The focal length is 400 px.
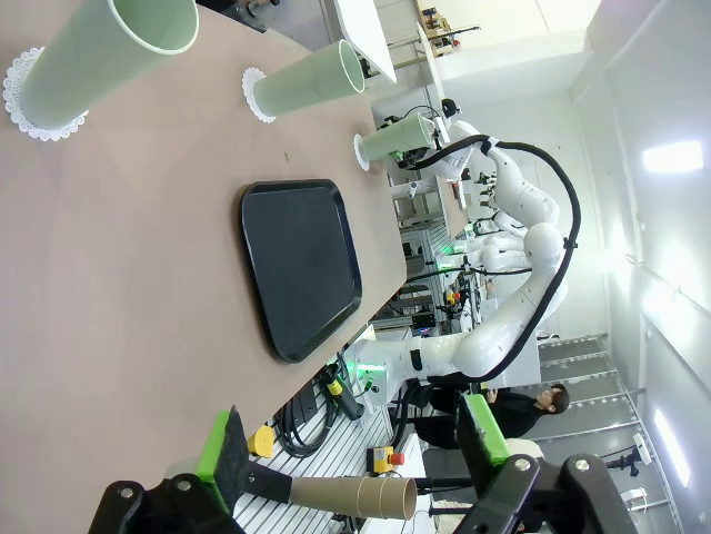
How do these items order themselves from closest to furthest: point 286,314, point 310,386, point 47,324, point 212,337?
point 47,324 → point 212,337 → point 286,314 → point 310,386

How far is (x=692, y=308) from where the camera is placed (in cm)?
256.6

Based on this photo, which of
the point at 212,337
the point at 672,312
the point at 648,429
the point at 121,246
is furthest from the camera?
the point at 648,429

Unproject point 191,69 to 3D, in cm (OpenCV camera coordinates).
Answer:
(-21.1, -25.9, 45.0)

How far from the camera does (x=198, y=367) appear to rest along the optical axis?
16.05 inches

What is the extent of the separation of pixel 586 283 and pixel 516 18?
11.744ft

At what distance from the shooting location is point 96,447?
271 mm

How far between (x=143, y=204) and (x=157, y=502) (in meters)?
0.355

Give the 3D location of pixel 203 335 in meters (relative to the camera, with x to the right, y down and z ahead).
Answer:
(-0.167, 0.074, 0.425)

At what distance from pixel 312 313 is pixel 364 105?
2.287 ft

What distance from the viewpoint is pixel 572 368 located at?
15.599ft

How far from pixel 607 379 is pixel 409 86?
414.9cm

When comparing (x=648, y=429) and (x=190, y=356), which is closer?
(x=190, y=356)

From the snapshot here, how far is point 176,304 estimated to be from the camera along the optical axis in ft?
1.292

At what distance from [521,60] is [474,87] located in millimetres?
780

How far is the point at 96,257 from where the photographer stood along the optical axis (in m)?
0.310

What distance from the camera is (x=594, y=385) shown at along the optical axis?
13.827 feet

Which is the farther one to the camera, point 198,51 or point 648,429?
point 648,429

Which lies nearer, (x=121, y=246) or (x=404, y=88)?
(x=121, y=246)

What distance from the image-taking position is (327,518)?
2.674 ft

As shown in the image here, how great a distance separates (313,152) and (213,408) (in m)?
0.505

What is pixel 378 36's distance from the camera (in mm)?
1489

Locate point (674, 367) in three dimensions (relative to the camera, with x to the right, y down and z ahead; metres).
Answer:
(3.127, 0.956, 2.936)
